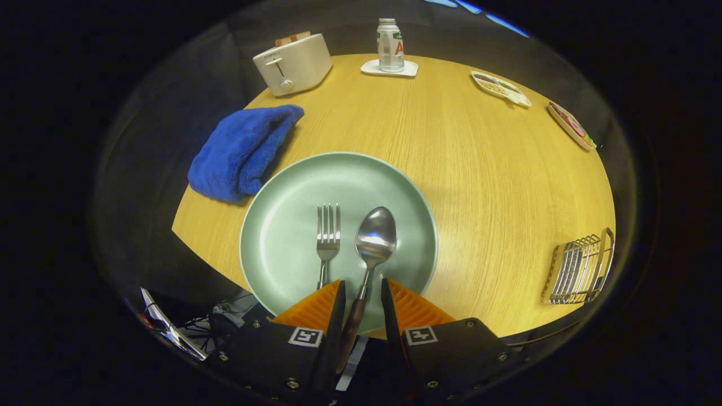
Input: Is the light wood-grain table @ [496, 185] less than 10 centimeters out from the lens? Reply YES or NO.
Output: NO.
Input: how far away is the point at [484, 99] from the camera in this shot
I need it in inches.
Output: 10.7 inches.
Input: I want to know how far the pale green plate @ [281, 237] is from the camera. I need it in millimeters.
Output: 201 millimeters.
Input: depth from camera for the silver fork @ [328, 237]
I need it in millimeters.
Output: 190 millimeters.
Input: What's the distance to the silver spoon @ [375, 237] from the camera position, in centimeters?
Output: 17.4 centimeters.
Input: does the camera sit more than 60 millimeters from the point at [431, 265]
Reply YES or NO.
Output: YES.
